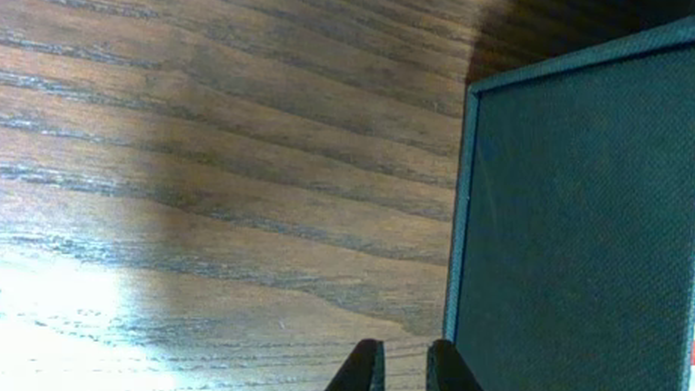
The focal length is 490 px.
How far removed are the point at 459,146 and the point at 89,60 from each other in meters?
0.102

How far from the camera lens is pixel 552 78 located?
0.117 metres

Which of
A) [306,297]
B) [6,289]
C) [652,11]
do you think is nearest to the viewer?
[6,289]

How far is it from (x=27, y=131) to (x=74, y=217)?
2.2cm

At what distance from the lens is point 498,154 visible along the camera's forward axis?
0.451 ft

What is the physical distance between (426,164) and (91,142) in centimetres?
8.9

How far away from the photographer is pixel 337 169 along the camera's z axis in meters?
0.141

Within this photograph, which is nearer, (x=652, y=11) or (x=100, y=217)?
(x=100, y=217)

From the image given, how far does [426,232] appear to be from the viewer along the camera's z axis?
0.151 m

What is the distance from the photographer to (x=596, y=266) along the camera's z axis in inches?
3.91

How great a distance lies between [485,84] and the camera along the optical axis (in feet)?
0.471

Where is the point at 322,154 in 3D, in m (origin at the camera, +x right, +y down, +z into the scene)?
(-0.007, -0.012, 0.139)

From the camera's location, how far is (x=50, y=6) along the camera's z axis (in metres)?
0.118

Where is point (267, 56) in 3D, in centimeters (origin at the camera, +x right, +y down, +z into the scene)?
(-2.1, -3.7, 13.3)

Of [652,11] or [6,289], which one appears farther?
[652,11]

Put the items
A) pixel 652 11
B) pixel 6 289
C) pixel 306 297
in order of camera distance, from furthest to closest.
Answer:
pixel 652 11 > pixel 306 297 > pixel 6 289

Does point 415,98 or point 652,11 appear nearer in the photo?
point 415,98

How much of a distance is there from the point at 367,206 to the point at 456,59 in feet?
0.177

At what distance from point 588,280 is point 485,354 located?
0.149 feet

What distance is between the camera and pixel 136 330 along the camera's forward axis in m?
0.128

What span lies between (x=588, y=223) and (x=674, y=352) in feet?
0.103

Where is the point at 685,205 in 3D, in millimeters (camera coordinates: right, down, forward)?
(61, 2, 81)

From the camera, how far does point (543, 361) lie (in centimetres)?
11.3
